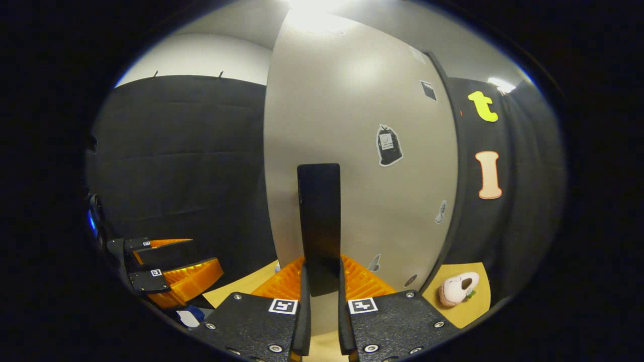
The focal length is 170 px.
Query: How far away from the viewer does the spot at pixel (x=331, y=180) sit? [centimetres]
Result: approx. 10.4 centimeters
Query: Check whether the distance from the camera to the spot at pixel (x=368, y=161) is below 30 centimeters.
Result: yes
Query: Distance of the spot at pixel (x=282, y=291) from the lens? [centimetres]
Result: approx. 7.5 centimeters
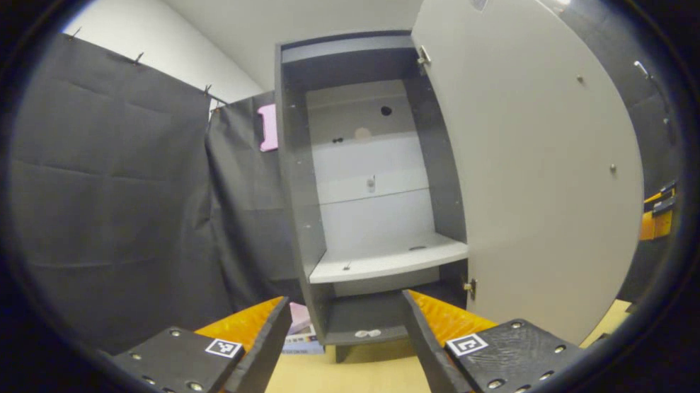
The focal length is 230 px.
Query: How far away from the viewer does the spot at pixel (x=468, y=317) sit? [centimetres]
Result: approx. 9.6 centimeters
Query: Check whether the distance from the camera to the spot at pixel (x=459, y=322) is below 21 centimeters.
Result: yes
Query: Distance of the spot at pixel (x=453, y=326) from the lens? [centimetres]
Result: approx. 9.3 centimeters
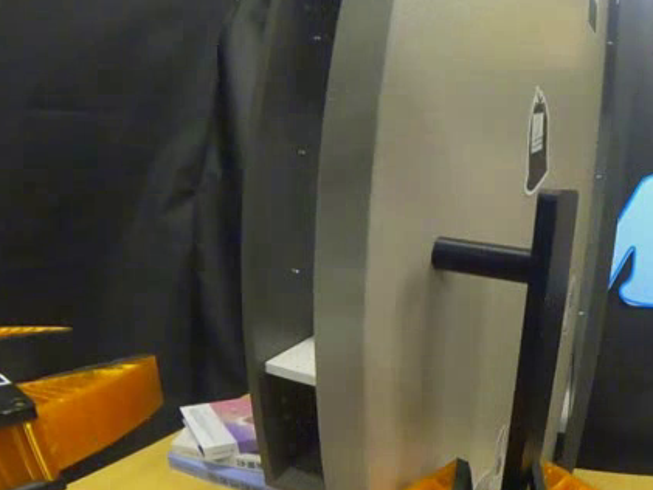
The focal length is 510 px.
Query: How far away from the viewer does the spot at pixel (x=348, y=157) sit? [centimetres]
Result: approx. 10.1 centimeters
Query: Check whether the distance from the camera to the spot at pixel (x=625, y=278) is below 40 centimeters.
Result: no
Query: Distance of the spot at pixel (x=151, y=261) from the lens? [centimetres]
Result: approx. 93.4 centimeters
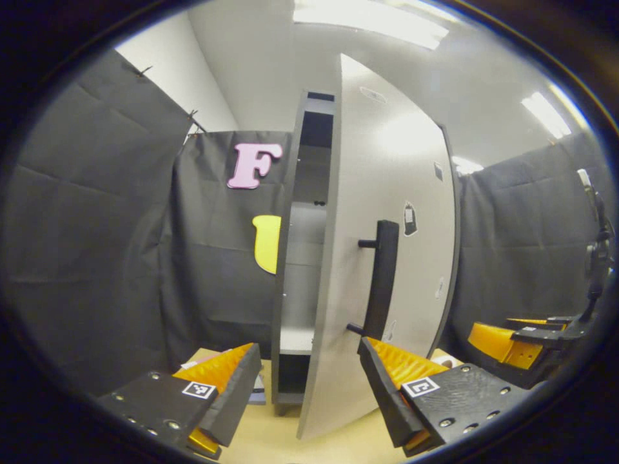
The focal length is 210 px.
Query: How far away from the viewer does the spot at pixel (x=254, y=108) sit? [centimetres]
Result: approx. 259.7 centimeters
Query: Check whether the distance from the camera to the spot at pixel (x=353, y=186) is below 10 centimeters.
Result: no
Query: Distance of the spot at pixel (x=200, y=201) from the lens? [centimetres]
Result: approx. 111.9 centimeters
